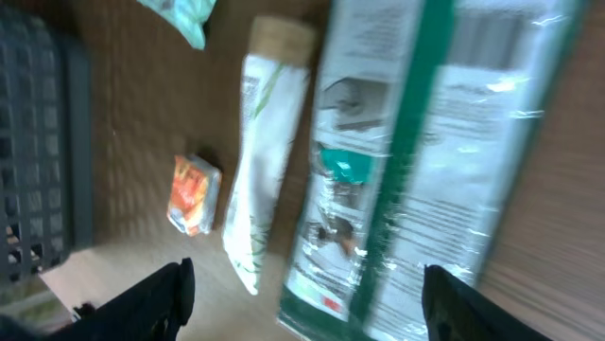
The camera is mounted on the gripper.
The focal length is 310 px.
**Question:** what is distance of the small orange packet @ (196, 180) to the camera
Answer in mm. A rough figure will do. Write numbers in words.
**Answer:** Two hundred ninety-four millimetres

**Question:** Roughly how long would you say the small orange packet @ (196, 180) is in mm? A rough figure will do. Write numbers in words.
**Answer:** Seventy-eight millimetres

